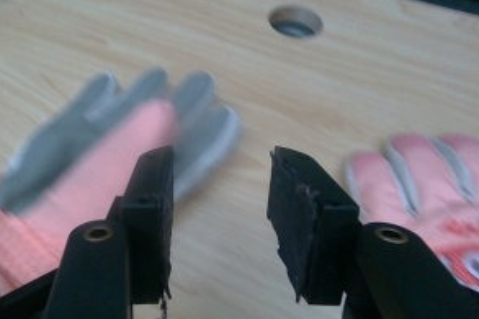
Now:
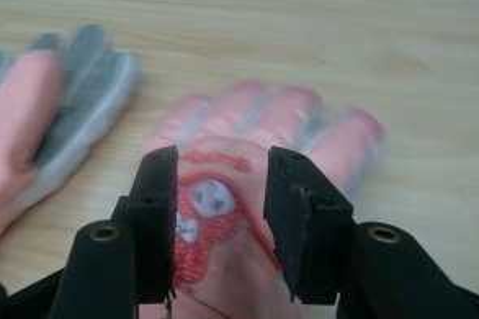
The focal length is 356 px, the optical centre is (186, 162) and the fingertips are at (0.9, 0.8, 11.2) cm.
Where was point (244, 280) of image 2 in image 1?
out of view
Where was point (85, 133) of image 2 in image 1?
[187, 184]
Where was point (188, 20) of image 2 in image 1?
[287, 77]
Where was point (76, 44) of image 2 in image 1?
[186, 89]
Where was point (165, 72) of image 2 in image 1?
[260, 130]
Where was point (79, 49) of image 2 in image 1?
[189, 95]
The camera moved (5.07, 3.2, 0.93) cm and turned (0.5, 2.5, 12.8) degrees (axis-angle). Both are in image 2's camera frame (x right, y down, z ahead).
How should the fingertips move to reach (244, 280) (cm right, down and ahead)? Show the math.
Match in image 1: out of view, so can't triangulate
Depth by eye ≈ 12.8 cm
Right of the camera = (x − centre x) × depth / focal length = (244 − 186) × 12.8 / 356 = 2.1 cm
Down from the camera = (y − centre y) × depth / focal length = (280 − 162) × 12.8 / 356 = 4.2 cm
Offset = (right, down, depth) − fingertips = (2.1, 4.2, 12.8) − (0.9, 0.8, 11.2) = (1.2, 3.4, 1.6) cm
Is that point where the fingertips would close? no
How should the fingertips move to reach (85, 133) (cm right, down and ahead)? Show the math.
Match in image 1: (187, 184)
Lens distortion: small
Without the rotation = (187, 184) rotated by (-0.5, -2.5, -12.8) degrees = (177, 188)
Disparity in x = 177 − 85 = 92 px
Pixels from centre = 177 − 186 = -9 px
Depth = (focal length × move right − pixels from centre × move ahead) / disparity = (356 × 5.07 − (-9) × 0.93) / 92 = (1804.92 − (-8.37)) / 92 = 1813.29 / 92 = 19.7 cm
Right of the camera = (x − centre x) × depth / focal length = (85 − 186) × 19.7 / 356 = -5.6 cm
Down from the camera = (y − centre y) × depth / focal length = (133 − 162) × 19.7 / 356 = -1.6 cm
Offset = (right, down, depth) − fingertips = (-5.6, -1.6, 19.7) − (0.9, 0.8, 11.2) = (-6.5, -2.4, 8.5) cm
Is that point where the fingertips would close? no
